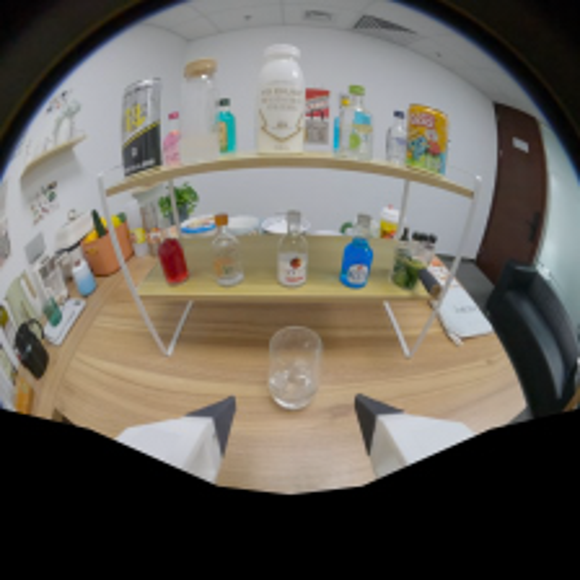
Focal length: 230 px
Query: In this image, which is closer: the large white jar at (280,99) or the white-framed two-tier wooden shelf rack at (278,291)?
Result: the large white jar
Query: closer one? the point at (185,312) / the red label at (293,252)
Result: the red label at (293,252)
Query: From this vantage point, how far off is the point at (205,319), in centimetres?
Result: ~47.6 centimetres
